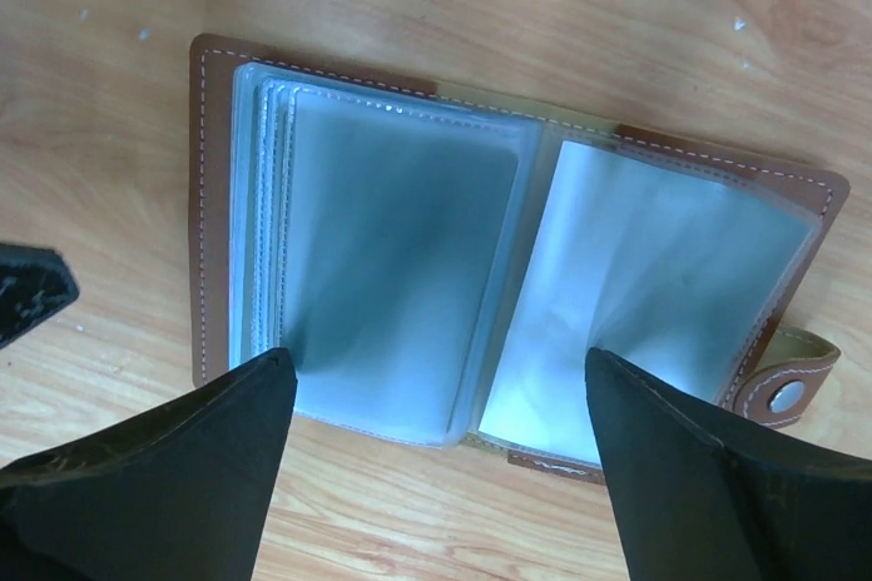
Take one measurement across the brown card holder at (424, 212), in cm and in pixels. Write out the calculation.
True span: about 18.3 cm
Opposite edges: (191, 213), (837, 349)
Span in the image = sqrt((837 - 191)^2 + (349 - 213)^2) = 660 px
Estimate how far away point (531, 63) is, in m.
0.128
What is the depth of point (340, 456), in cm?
18.0
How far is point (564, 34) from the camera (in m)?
0.125
